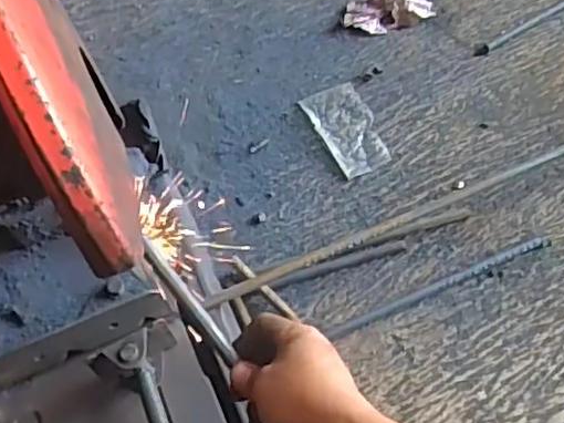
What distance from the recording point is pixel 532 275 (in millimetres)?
759

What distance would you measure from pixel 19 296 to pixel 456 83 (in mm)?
599

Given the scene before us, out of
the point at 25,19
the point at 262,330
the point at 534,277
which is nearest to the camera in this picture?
the point at 25,19

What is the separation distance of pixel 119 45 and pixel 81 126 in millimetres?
695

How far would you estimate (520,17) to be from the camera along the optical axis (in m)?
0.951

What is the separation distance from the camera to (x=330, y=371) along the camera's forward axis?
17.40 inches

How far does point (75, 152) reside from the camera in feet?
1.142

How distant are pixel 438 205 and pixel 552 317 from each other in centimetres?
17.2

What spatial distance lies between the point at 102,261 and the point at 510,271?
0.530 meters

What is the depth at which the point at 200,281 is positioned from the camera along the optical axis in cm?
72.0

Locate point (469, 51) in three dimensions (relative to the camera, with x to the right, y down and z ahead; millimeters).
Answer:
(259, -221, 931)

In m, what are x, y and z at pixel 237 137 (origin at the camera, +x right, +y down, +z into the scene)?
(-0.059, -0.097, 0.903)

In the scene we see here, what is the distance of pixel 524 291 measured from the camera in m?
0.752

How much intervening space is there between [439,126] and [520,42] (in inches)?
7.21

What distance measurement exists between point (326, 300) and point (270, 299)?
0.212 feet

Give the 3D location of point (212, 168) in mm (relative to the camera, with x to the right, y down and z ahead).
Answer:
(-89, -55, 882)

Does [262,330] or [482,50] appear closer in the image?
[262,330]

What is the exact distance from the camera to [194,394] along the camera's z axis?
66.7 centimetres

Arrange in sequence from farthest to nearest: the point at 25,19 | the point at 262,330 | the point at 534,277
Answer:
the point at 534,277, the point at 262,330, the point at 25,19

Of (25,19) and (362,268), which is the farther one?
(362,268)

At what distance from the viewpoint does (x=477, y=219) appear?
0.802 m

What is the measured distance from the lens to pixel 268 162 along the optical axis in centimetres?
88.1
